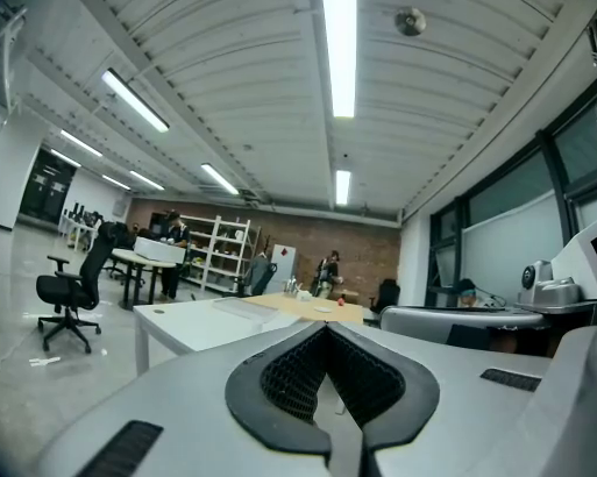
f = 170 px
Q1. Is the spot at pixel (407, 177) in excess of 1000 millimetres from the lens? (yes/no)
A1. yes

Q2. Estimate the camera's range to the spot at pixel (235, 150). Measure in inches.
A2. 118.0

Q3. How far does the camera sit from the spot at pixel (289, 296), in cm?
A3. 195.1

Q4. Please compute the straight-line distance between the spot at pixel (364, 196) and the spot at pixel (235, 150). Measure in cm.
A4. 282.3

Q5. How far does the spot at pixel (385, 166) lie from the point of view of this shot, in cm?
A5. 248.5

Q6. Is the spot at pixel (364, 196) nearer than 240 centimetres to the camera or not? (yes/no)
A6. no

